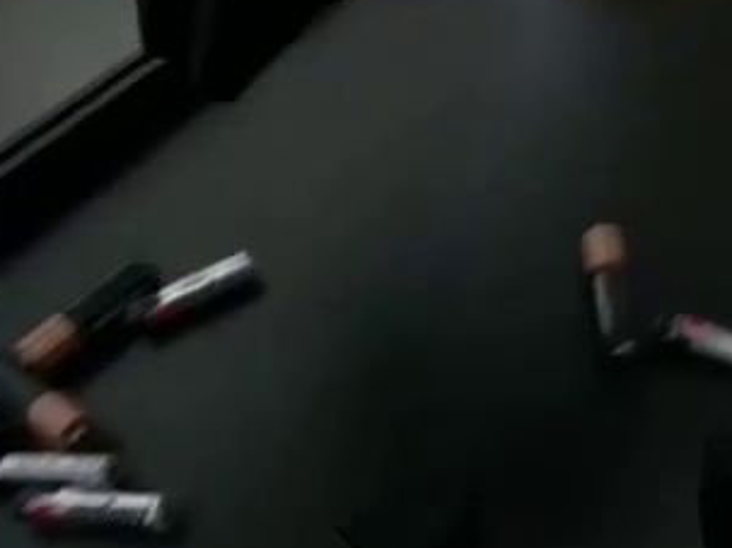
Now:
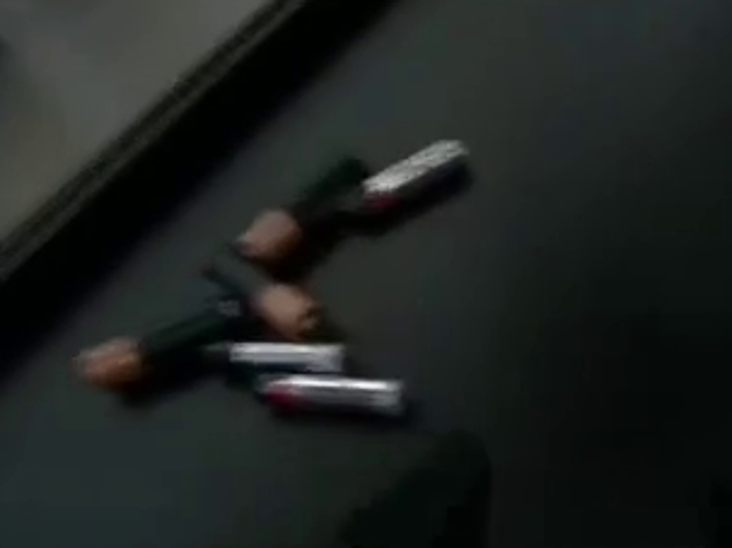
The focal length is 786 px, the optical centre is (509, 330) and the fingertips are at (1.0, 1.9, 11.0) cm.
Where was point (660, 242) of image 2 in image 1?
[436, 361]
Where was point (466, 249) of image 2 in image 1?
[251, 361]
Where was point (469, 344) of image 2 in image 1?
[245, 457]
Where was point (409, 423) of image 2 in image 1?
[179, 541]
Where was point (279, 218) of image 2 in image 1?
[58, 324]
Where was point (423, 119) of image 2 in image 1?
[227, 229]
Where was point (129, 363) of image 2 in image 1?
out of view
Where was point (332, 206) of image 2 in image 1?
[117, 314]
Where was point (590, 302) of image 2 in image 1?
[366, 417]
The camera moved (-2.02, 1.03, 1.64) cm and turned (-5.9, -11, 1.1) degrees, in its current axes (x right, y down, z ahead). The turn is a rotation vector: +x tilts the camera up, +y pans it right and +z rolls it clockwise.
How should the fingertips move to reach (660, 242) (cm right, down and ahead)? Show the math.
Match in image 1: (436, 361)
Lens distortion: small
With the camera's turn undone = (436, 361) rotated by (5.9, 11, -1.1) degrees = (587, 280)
Disparity in x = 587 - 660 = -73 px
Pixels from centre = 587 - 509 = 78 px
Depth = (focal length * move right - pixels from centre * move ahead) / disparity = (786 * (-2.02) - 78 * 1.64) / (-73) = (-1587.72 - 127.92) / (-73) = -1715.64 / (-73) = 23.5 cm
Right of the camera = (x - centre x) * depth / focal length = (660 - 509) * 23.5 / 786 = 4.5 cm
Down from the camera = (y - centre y) * depth / focal length = (242 - 330) * 23.5 / 786 = -2.6 cm
Offset = (right, down, depth) - fingertips = (4.5, -2.6, 23.5) - (1.0, 1.9, 11.0) = (3.5, -4.5, 12.5) cm
Would the fingertips close on that exact spot? no
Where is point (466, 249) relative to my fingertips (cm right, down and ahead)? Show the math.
Match in image 1: (251, 361)
Lens distortion: small
With the camera's turn undone = (251, 361) rotated by (5.9, 11, -1.1) degrees = (410, 283)
Disparity in x = 410 - 466 = -56 px
Pixels from centre = 410 - 509 = -99 px
Depth = (focal length * move right - pixels from centre * move ahead) / disparity = (786 * (-2.02) - (-99) * 1.64) / (-56) = (-1587.72 - (-162.36)) / (-56) = -1425.36 / (-56) = 25.5 cm
Right of the camera = (x - centre x) * depth / focal length = (466 - 509) * 25.5 / 786 = -1.4 cm
Down from the camera = (y - centre y) * depth / focal length = (249 - 330) * 25.5 / 786 = -2.6 cm
Offset = (right, down, depth) - fingertips = (-1.4, -2.6, 25.5) - (1.0, 1.9, 11.0) = (-2.4, -4.5, 14.5) cm
Would the fingertips close on that exact spot? no
